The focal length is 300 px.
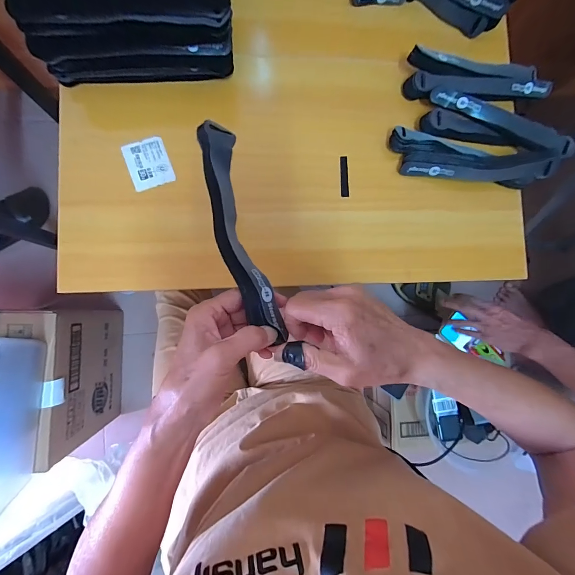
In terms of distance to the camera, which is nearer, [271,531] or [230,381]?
[271,531]

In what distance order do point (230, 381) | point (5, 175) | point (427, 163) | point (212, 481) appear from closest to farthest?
point (212, 481) → point (427, 163) → point (230, 381) → point (5, 175)

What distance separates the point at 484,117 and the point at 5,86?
1.153 metres

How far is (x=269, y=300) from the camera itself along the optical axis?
25.4cm

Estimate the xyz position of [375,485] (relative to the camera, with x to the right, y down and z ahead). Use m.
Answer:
(0.077, 0.175, 0.268)

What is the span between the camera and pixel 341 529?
0.209m

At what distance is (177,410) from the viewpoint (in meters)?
0.212

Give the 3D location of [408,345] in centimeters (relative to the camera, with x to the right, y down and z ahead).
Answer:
(9.3, 4.5, 23.5)

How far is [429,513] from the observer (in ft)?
0.760

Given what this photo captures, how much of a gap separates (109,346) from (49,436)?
24.7 centimetres

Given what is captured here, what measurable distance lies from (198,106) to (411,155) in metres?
0.326

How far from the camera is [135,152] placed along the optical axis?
0.369 m

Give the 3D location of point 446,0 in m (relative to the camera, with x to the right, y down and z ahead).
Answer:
(0.211, -0.380, 0.408)

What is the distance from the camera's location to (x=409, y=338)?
0.777ft

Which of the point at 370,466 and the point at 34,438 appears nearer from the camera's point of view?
the point at 370,466

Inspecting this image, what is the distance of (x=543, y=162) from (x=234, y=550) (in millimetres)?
529

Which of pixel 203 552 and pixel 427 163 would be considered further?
pixel 427 163

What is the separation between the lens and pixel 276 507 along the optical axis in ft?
0.763

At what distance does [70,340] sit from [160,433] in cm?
49.9

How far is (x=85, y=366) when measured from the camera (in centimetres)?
64.3

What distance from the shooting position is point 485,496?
639 mm

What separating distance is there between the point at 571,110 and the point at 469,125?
0.872 m

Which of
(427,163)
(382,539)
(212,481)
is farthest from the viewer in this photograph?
(427,163)
